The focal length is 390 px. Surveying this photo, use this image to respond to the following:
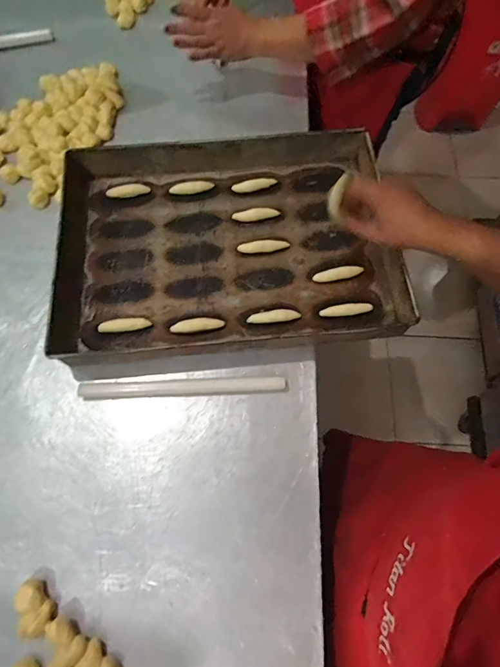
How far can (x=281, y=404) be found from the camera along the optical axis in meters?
0.547

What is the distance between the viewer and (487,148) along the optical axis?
1.722m

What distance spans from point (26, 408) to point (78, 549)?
0.645 feet

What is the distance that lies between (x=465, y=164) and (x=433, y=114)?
0.848ft

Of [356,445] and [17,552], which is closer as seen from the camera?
[17,552]

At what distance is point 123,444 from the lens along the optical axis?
52.3cm

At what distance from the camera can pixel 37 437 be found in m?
0.520

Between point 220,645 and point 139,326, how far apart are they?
406 millimetres

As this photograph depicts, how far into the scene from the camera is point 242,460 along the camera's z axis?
1.702ft

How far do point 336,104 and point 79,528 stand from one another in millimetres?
910

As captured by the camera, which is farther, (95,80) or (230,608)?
(95,80)

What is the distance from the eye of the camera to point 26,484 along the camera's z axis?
50.0 cm

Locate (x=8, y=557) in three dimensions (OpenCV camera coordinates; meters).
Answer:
(-0.292, 0.270, 0.473)

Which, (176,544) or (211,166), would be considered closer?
(176,544)

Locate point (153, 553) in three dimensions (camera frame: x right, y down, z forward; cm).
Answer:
(-11.8, 26.8, 47.6)

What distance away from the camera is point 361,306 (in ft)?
1.915

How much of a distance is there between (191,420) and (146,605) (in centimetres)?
21.8

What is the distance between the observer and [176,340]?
0.571 meters

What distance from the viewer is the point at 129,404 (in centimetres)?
54.4

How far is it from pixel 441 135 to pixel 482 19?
1.466 feet

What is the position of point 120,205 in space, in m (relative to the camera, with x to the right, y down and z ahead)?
(-0.218, -0.216, 0.661)

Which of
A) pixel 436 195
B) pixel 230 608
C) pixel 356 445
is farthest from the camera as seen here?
pixel 436 195

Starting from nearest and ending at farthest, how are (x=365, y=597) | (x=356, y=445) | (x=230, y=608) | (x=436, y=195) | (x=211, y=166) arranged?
(x=365, y=597)
(x=230, y=608)
(x=211, y=166)
(x=356, y=445)
(x=436, y=195)
